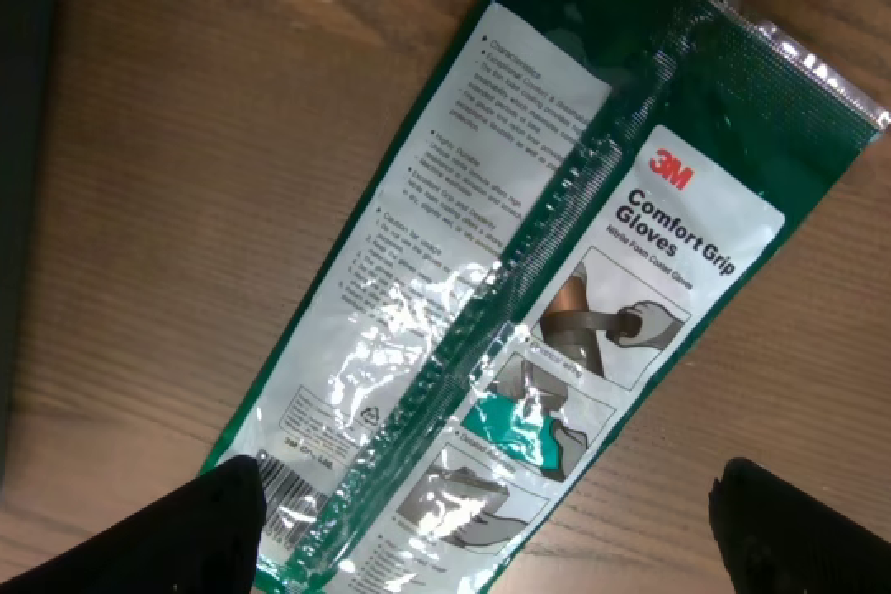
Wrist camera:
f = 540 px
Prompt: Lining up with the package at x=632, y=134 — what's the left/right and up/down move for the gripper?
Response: Translate 2.1in to the right and 1.6in up.

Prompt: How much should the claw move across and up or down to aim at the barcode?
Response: Slide 3.4in to the left and 4.6in down.

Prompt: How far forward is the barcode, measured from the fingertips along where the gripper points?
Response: That'd be 4.2in.

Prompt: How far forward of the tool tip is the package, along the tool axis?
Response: Approximately 4.9in.

